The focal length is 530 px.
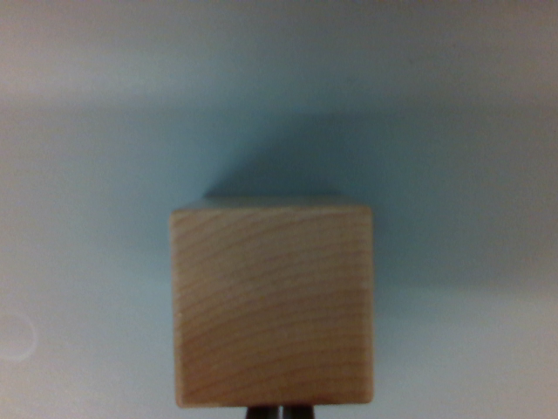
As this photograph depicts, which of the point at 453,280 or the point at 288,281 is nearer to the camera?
the point at 288,281

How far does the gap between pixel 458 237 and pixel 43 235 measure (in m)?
0.120

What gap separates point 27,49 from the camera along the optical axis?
14.8cm

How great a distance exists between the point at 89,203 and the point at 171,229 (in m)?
0.052

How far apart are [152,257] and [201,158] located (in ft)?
0.106

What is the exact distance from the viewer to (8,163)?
0.151 metres

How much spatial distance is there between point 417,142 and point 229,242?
7.0 cm

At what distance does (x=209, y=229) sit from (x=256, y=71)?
2.30 inches

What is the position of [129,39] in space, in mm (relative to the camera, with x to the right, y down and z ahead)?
(-42, -48, 148)

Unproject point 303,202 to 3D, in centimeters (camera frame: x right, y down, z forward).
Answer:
(0.5, -0.3, 12.4)

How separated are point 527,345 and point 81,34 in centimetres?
15.6

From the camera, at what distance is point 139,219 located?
154mm

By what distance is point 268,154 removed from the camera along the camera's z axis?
152 mm

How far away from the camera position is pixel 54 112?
150mm

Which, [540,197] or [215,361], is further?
[540,197]

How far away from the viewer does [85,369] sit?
0.159m

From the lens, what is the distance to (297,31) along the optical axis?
14.8cm

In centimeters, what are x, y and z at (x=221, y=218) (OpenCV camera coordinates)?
(-1.3, 0.1, 11.1)

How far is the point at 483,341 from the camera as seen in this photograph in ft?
0.523

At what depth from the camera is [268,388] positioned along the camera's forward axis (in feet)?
0.375

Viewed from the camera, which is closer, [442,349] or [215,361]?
[215,361]
